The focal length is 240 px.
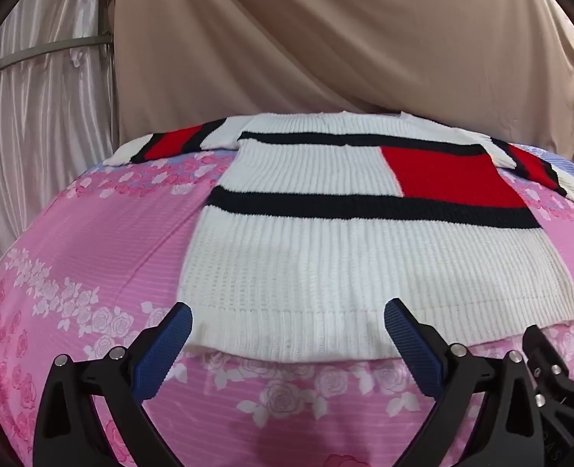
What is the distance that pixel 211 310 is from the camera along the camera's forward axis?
0.537 feet

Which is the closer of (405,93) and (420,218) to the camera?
(420,218)

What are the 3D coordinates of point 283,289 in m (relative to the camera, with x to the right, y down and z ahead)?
(-0.002, 0.042, 0.177)

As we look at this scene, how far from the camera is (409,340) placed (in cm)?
7.9

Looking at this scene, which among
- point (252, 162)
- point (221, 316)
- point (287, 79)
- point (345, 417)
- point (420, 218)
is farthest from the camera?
point (287, 79)

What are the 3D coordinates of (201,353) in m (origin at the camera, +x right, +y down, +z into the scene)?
(-0.059, 0.084, 0.142)

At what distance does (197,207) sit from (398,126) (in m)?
0.416

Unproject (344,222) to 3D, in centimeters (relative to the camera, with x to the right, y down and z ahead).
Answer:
(5.6, -1.0, 23.0)

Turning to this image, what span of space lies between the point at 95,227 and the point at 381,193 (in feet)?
1.338

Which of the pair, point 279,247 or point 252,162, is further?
point 252,162

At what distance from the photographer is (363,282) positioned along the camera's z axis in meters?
0.177

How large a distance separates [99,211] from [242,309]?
1.085 feet

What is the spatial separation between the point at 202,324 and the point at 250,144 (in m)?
0.328

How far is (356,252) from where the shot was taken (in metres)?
0.200

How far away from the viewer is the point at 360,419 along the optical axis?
4.05 inches

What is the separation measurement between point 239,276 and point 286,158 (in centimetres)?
22.7

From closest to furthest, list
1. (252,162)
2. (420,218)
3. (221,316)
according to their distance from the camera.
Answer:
(221,316), (420,218), (252,162)

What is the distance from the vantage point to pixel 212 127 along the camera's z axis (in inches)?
19.59

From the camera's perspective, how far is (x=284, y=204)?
0.258 meters

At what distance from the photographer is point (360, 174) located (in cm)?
30.5

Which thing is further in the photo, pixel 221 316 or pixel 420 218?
pixel 420 218

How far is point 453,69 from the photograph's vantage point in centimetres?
35.3

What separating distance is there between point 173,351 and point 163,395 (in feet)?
0.251
